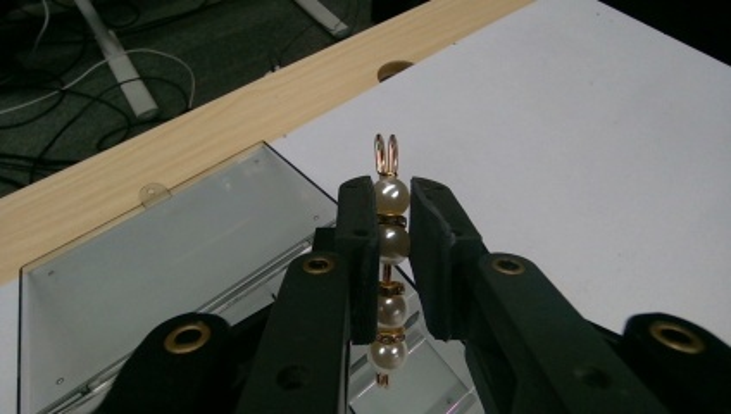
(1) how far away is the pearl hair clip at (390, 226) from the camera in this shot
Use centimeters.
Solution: 10.8
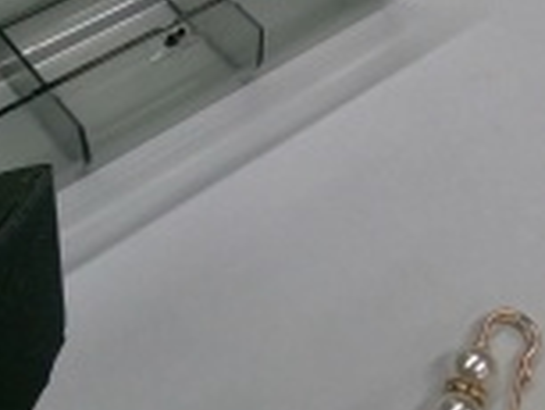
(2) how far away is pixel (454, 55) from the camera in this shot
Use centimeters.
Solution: 24.6
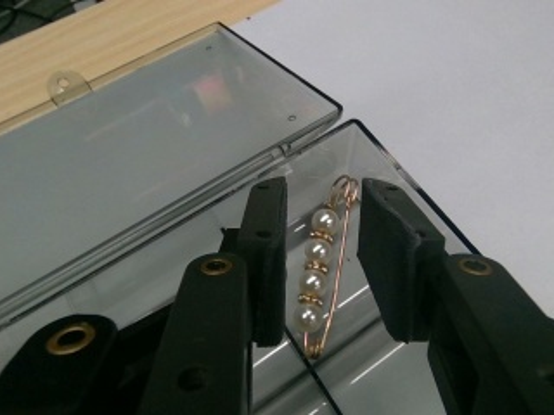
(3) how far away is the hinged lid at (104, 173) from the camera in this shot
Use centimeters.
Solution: 18.5
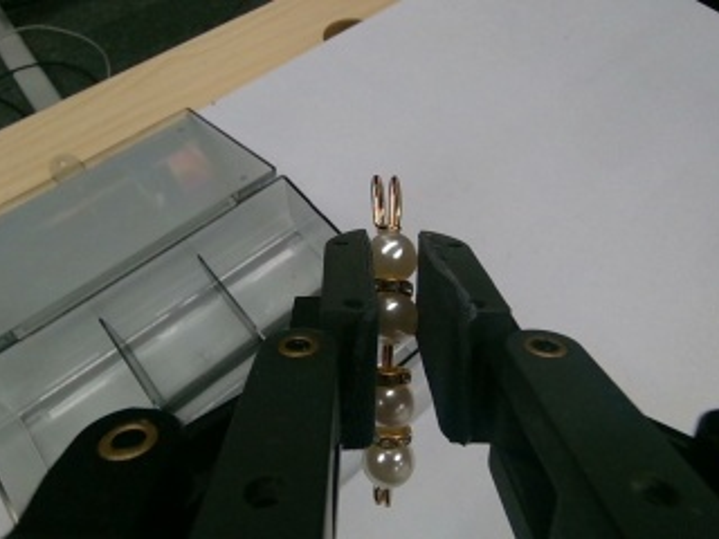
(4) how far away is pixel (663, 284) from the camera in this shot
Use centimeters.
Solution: 29.0
